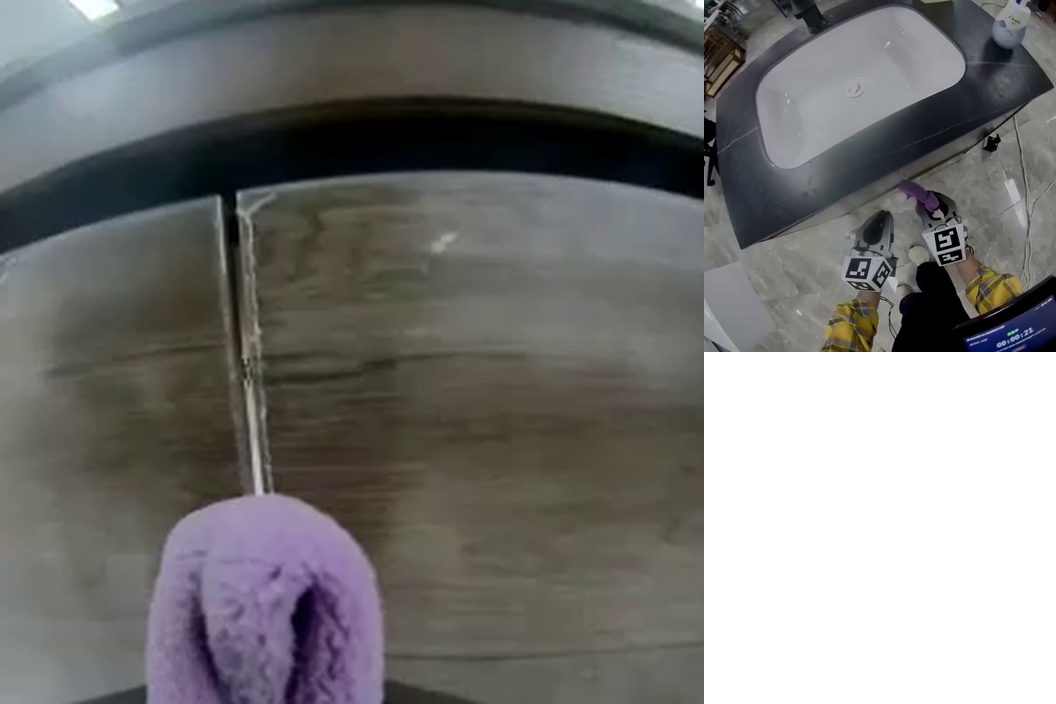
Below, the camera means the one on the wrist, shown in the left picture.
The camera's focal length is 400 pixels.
**Question:** i need the depth for the spot at (477, 282)
Measure in metres.
**Answer:** ~0.148 m.

**Question:** Tell me the distance between the camera and the spot at (169, 306). Measure in metres.
**Answer:** ~0.150 m.

**Question:** Report the point-to-point distance between the spot at (402, 330) and the spot at (165, 287). Measure in metres.
**Answer:** ~0.091 m.

**Question:** How far is it from the spot at (521, 463) over to the spot at (477, 282) in metres?
**Answer:** ~0.068 m.

**Question:** does the spot at (165, 287) sit further than 0.2 m away from the lens
(Y/N)
**Answer:** N.

**Question:** The spot at (402, 330) is how far from the camera in metres?
**Answer:** ~0.148 m.

**Question:** What's the z-distance of the spot at (502, 362) from the camera in metres?
**Answer:** ~0.147 m.

**Question:** I'm wondering how far the spot at (169, 306) is from the spot at (502, 362). Measure in metres.
**Answer:** ~0.127 m.

